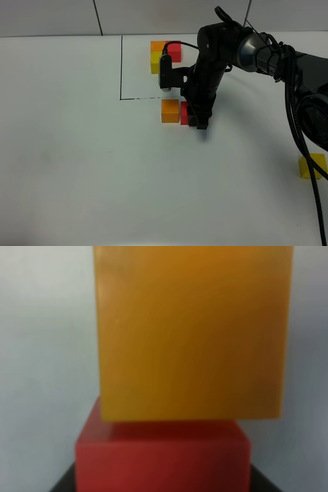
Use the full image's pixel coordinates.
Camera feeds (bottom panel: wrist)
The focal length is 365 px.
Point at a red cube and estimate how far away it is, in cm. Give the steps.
Pixel: (162, 475)
Edge pixels: (75, 463), (249, 463)
Size in the image = 249 - 75 = 174 px
True size ≈ 4.2 cm
Distance from the camera = focal length * true size / size in the image = 365 * 4.2 / 174 = 8.8 cm
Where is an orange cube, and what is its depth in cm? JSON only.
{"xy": [190, 326], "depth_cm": 7.7}
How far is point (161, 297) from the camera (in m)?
0.076
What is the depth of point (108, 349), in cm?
7.8
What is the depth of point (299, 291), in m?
0.119
